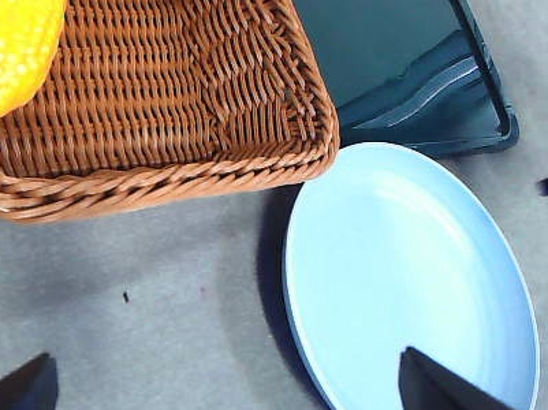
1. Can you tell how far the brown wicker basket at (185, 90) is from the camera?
roughly 35.6 centimeters
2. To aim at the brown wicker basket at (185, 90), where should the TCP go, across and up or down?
left by 2.7 centimeters / up by 1.5 centimeters
